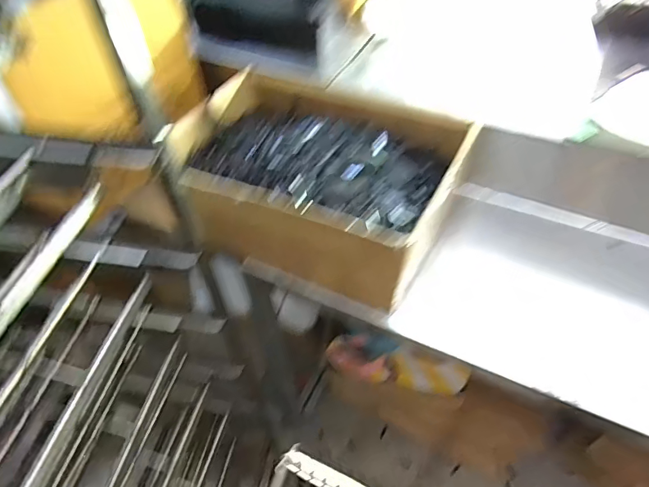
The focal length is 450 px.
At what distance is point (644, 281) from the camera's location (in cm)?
72.1

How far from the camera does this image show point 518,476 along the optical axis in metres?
1.125

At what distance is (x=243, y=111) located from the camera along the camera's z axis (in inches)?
30.44

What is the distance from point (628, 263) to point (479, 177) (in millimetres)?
262

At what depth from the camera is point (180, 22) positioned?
2.512 ft

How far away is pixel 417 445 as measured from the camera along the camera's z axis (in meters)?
1.166

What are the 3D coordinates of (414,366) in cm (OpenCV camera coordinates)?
(18.6, 25.5, 92.9)

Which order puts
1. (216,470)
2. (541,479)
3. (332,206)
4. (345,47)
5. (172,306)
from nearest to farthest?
(332,206) → (172,306) → (345,47) → (216,470) → (541,479)

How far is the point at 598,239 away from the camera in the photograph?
691mm

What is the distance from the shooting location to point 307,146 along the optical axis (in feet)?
2.232

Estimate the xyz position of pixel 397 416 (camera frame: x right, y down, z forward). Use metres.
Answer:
(0.187, 0.440, 1.142)

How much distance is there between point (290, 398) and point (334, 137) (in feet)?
2.216

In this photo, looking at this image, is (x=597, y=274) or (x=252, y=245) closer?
(x=252, y=245)

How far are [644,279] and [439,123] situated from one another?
0.413 meters

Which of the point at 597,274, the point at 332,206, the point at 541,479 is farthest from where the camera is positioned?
the point at 541,479

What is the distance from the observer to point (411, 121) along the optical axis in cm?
69.4

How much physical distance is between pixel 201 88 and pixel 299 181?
369 mm

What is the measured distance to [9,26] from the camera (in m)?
0.340

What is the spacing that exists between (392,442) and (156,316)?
2.583ft

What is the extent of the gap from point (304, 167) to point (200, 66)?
363mm

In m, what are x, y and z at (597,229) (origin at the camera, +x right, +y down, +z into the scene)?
(0.414, -0.021, 0.681)

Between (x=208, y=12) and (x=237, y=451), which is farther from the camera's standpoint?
(x=237, y=451)
